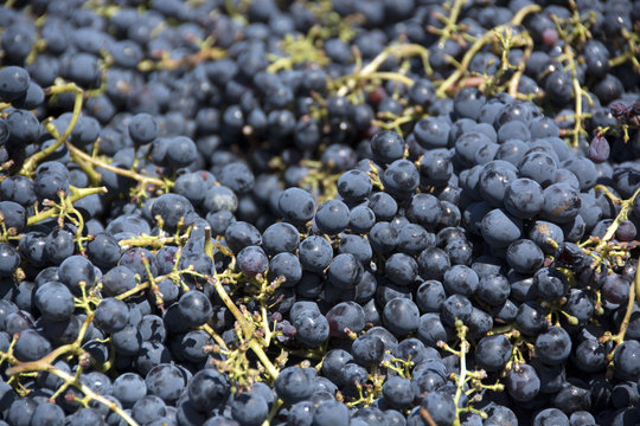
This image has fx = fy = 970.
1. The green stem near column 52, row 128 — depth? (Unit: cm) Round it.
35 centimeters
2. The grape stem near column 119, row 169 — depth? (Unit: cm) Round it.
36 centimeters
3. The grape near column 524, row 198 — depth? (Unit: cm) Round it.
32 centimeters
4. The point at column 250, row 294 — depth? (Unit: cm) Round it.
32 centimeters
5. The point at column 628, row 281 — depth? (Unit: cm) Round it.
32 centimeters
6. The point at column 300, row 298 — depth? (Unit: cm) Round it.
33 centimeters
